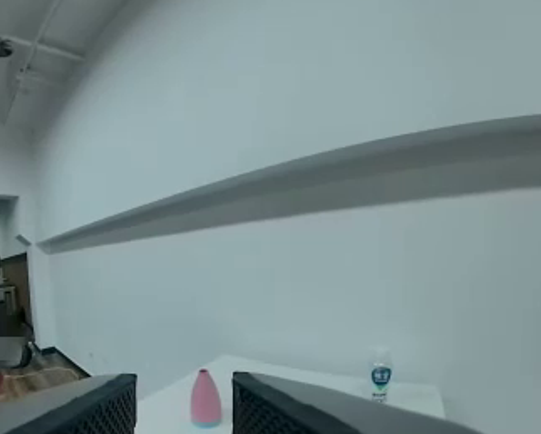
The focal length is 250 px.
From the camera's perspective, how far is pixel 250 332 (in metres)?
0.992

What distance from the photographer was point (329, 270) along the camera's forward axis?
0.892 metres

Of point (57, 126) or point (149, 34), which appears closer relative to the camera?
point (149, 34)

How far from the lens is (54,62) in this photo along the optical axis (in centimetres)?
167.2

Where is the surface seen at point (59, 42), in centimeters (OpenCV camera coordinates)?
(-163.8, -162.0, 149.4)

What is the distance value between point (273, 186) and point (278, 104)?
0.302 metres

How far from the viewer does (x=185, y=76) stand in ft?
3.585

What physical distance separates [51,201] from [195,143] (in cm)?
204.7

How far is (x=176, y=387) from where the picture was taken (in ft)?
2.205

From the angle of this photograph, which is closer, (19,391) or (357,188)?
(357,188)

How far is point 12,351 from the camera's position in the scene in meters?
0.115

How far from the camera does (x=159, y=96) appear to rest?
1.169 meters

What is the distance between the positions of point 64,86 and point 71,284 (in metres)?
2.123

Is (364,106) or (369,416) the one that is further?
(364,106)

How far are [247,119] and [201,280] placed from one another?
72.6cm

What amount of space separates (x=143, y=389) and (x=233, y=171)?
1481mm

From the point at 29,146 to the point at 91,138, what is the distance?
2.099 metres

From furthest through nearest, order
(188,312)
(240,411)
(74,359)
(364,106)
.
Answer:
(74,359) > (188,312) > (364,106) > (240,411)

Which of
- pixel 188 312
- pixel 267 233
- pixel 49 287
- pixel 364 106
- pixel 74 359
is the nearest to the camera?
pixel 364 106

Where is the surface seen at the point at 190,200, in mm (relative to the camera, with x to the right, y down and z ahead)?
(-388, -89, 1214)

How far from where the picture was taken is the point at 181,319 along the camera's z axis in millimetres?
1173

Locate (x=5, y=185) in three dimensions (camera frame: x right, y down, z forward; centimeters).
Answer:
(-314.2, -53.2, 201.8)

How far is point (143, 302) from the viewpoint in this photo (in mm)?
1329
